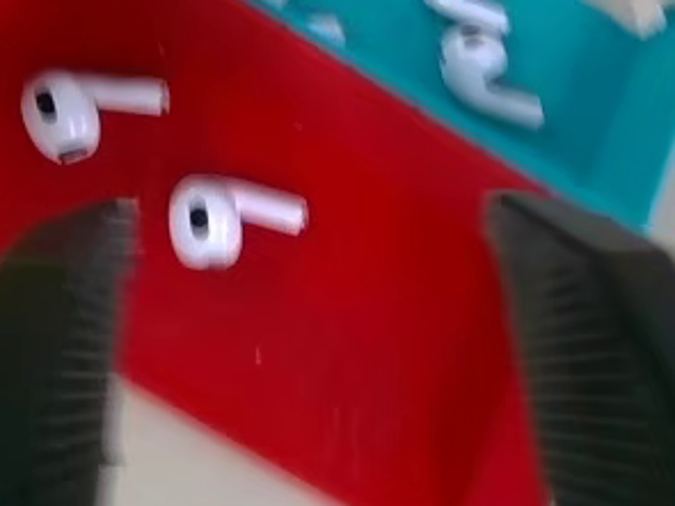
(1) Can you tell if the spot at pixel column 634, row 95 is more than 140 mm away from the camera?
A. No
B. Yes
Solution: B. Yes
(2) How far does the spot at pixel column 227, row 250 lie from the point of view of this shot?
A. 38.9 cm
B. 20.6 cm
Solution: B. 20.6 cm
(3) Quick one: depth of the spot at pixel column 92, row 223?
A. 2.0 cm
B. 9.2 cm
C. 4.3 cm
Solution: B. 9.2 cm
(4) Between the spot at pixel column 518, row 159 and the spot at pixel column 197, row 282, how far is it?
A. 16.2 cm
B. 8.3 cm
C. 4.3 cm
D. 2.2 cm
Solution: B. 8.3 cm
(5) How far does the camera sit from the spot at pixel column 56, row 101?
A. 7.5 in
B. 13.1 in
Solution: A. 7.5 in
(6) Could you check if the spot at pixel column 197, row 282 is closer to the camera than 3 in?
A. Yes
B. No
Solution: B. No
